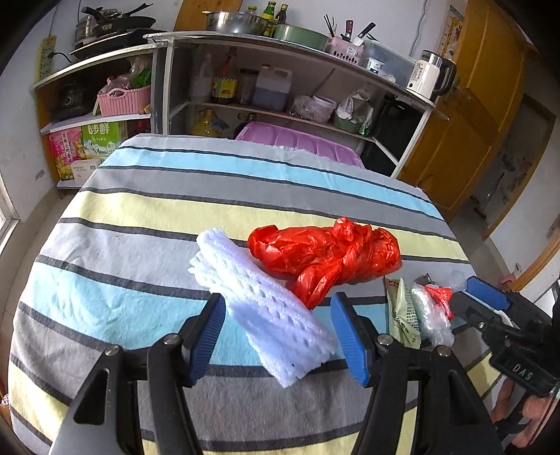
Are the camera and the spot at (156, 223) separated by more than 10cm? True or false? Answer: true
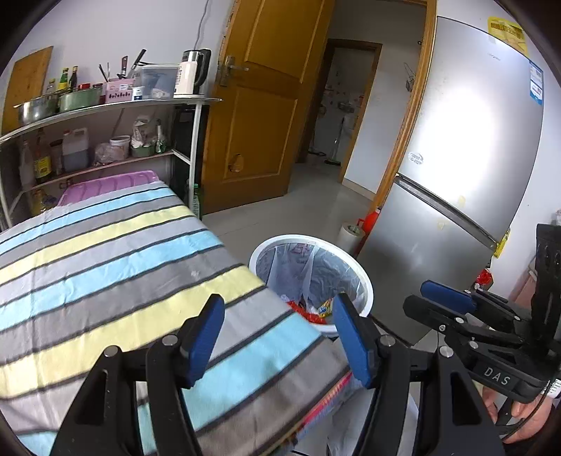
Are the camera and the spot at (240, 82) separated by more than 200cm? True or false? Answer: false
